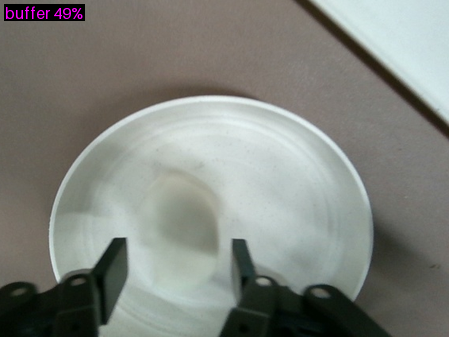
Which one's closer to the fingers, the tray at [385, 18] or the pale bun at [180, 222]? the pale bun
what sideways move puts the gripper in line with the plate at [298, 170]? 0.070 m right
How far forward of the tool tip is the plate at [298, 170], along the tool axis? approx. 0.022 m
